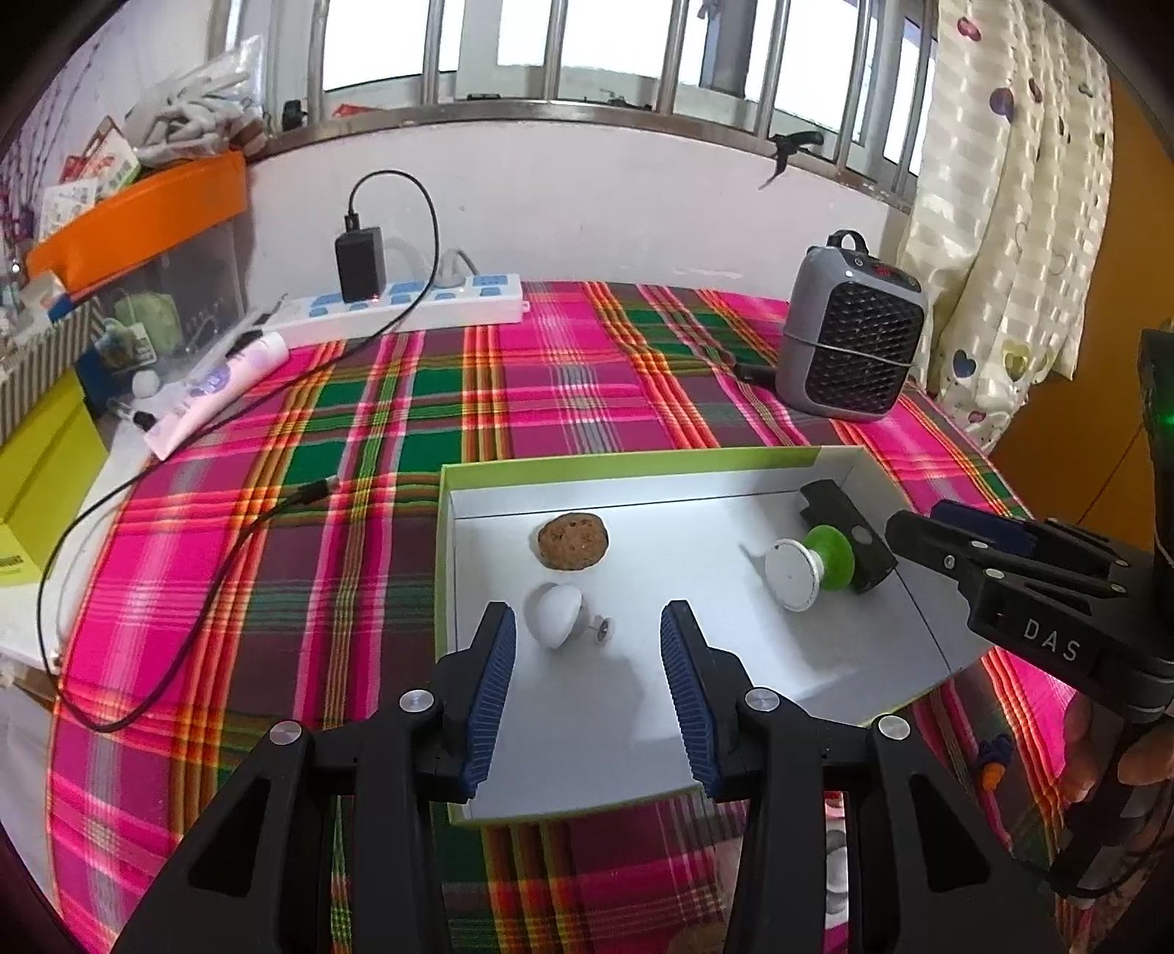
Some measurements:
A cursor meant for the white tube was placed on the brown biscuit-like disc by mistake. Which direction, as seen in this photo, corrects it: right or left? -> left
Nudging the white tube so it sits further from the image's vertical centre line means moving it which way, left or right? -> left
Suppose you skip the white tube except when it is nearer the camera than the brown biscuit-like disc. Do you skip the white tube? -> yes
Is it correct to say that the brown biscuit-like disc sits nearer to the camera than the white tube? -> yes
